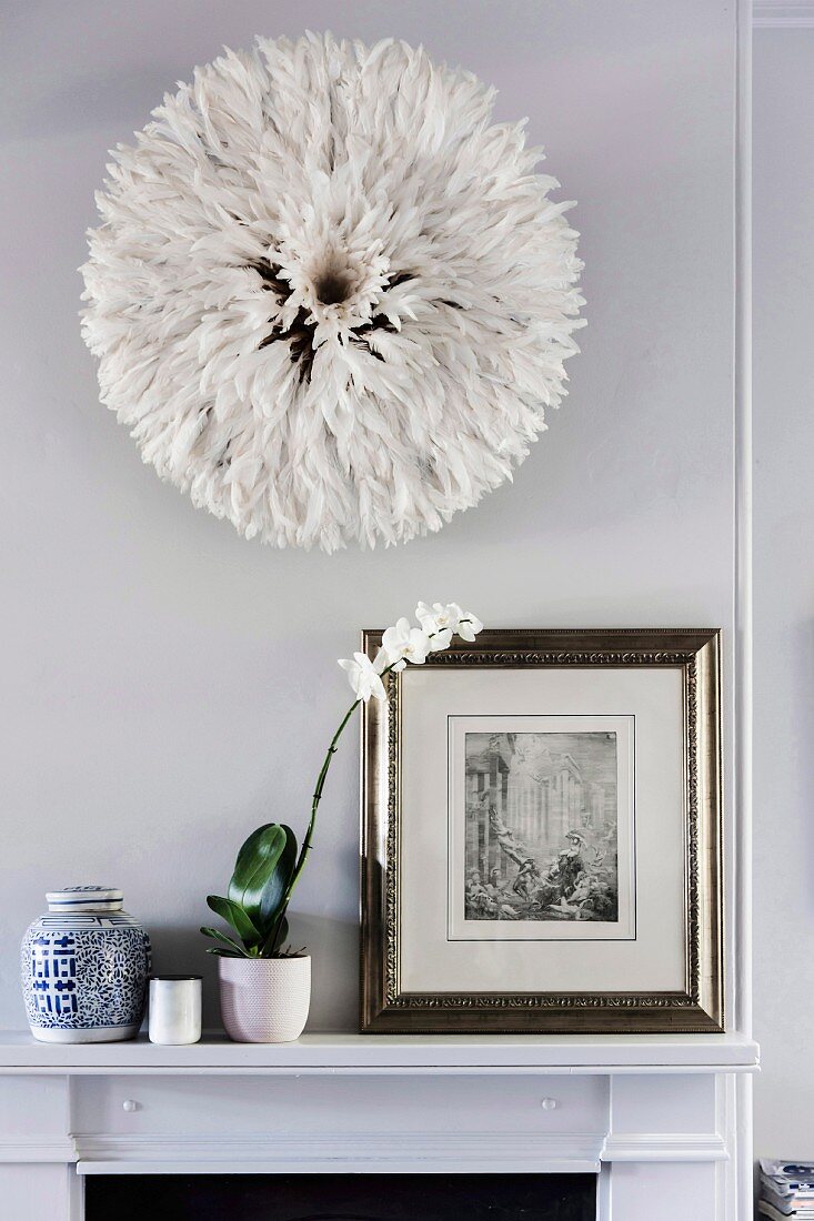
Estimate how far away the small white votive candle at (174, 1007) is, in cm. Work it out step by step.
Endpoints: (174, 977), (174, 1046)
Actual size: about 9.5 cm
Size in pixels = 1046 - 977 = 69 px
Focal length: about 1200 px
Distance = focal length * actual size / size in pixels = 1200 * 9.5 / 69 = 165.2 cm
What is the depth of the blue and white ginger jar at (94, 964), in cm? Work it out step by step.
Endpoints: (85, 885), (85, 1044)
Actual size: about 21.7 cm
Size in pixels = 1044 - 885 = 159 px
Distance = focal length * actual size / size in pixels = 1200 * 21.7 / 159 = 163.8 cm
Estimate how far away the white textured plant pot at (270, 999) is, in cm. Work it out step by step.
Endpoints: (219, 997), (310, 997)
Actual size: about 12.6 cm
Size in pixels = 310 - 219 = 91 px
Distance = focal length * actual size / size in pixels = 1200 * 12.6 / 91 = 166.2 cm
